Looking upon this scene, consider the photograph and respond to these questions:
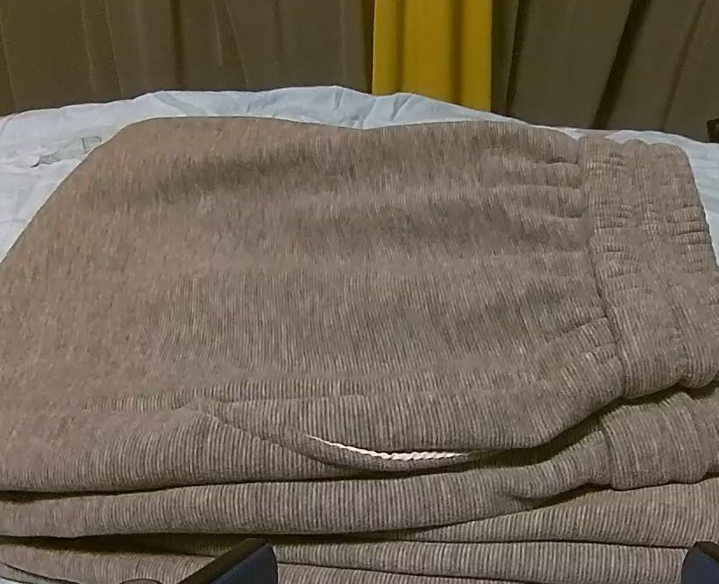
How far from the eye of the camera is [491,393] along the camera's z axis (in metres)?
0.187

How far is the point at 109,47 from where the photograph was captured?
1.342 metres

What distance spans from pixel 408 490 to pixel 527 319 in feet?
0.244

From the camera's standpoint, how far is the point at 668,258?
21.2 centimetres

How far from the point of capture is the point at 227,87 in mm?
1335

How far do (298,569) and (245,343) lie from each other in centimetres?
9.3

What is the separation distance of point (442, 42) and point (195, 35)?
0.537 meters

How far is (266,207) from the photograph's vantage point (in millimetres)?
304

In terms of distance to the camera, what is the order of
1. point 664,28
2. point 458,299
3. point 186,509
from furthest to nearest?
point 664,28 → point 458,299 → point 186,509

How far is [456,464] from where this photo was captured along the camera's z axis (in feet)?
0.582

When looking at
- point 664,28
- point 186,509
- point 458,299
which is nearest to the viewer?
point 186,509

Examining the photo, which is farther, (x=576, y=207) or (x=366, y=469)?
(x=576, y=207)

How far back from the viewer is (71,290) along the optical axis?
0.288 meters

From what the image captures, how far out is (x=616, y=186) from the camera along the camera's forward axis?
0.242 meters

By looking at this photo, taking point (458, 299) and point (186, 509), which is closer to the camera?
point (186, 509)

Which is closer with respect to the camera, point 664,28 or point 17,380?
point 17,380

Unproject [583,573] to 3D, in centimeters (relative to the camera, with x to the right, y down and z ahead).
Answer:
(6.1, 7.7, 15.9)

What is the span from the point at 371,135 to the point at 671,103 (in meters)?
1.113

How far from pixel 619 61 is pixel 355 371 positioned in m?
1.170

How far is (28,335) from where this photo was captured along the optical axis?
0.270 metres

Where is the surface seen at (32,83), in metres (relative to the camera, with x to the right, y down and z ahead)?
(-0.836, -0.539, 1.430)

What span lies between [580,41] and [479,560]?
1190mm

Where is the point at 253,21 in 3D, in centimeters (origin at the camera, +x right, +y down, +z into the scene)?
(-22.8, -54.7, 122.5)
